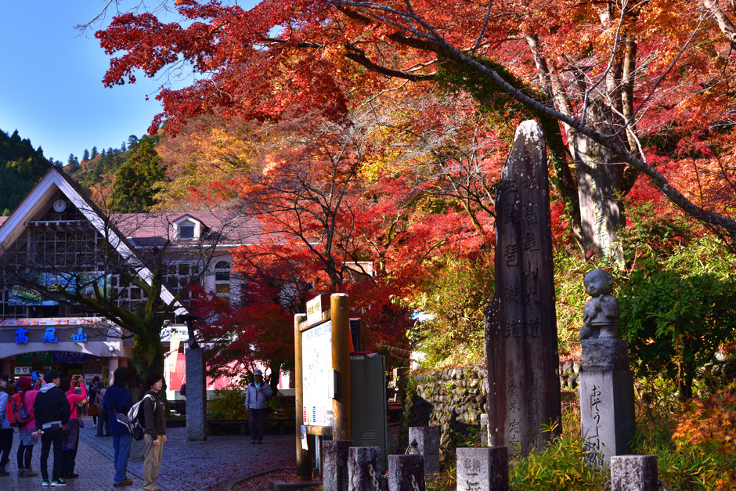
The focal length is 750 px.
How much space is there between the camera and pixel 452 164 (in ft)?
57.3

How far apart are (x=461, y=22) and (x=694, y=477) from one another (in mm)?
8931

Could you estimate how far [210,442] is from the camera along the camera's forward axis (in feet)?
66.1

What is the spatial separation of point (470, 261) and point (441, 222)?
2.35 meters

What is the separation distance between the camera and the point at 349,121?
17.1 m

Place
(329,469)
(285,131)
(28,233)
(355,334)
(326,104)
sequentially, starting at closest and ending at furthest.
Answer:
1. (329,469)
2. (355,334)
3. (326,104)
4. (285,131)
5. (28,233)

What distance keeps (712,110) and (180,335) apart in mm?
25818

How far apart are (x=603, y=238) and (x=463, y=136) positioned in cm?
473

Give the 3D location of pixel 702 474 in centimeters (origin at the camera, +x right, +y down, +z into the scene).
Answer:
(292, 200, 654)

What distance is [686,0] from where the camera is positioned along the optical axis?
11315mm

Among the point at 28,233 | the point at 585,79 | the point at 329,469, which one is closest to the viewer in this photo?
the point at 329,469

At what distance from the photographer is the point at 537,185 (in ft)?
28.8

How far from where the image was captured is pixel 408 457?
5723 millimetres

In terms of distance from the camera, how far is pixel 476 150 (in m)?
16.7

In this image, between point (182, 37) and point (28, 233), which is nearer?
point (182, 37)

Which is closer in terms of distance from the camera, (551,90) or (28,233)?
(551,90)

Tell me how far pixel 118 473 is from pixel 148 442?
1522 millimetres

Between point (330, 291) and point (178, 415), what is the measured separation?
603 inches

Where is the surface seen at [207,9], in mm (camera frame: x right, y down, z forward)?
(-2889, -4231, 13432)

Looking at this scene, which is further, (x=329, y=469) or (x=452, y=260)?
(x=452, y=260)

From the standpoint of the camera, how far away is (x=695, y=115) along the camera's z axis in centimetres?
1391

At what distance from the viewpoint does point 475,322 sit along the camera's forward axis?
15.1m

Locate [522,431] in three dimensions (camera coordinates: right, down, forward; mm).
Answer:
(1729, 2075, 8384)
